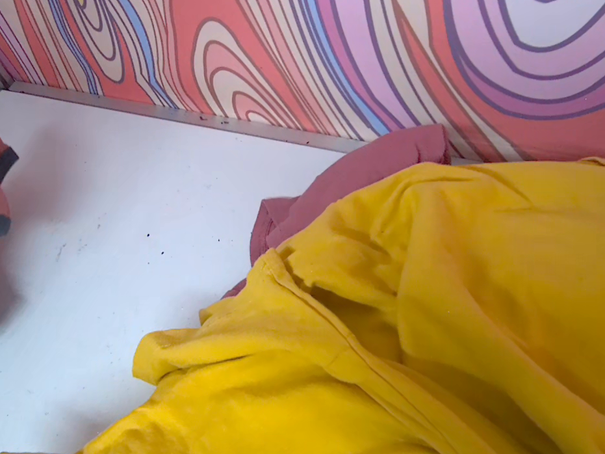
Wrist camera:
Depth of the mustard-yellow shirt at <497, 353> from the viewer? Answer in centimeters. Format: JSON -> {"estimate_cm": 20.7}
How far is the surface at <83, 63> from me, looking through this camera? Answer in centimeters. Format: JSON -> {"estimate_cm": 59.1}
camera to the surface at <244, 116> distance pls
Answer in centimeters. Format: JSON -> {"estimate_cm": 55.7}
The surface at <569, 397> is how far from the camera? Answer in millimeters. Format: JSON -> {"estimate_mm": 191}
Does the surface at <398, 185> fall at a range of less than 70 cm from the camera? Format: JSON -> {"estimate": true}
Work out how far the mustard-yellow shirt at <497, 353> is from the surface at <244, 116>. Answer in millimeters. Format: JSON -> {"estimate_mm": 425}
